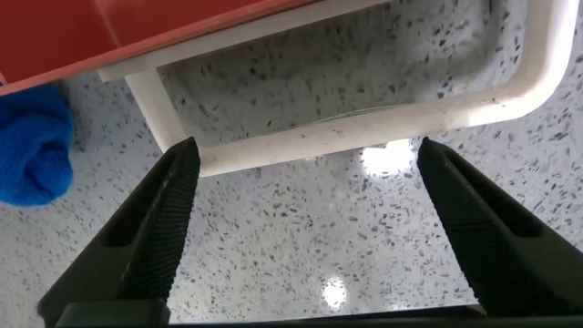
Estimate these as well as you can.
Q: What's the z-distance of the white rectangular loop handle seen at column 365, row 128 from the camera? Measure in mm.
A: 112
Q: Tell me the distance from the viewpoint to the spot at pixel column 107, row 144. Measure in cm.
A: 16.2
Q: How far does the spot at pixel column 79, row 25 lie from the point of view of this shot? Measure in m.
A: 0.121
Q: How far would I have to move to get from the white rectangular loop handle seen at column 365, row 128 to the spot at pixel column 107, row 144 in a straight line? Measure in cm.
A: 13.8
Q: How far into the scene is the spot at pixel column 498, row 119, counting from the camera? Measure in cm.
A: 10.3
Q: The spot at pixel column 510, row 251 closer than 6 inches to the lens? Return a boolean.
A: True
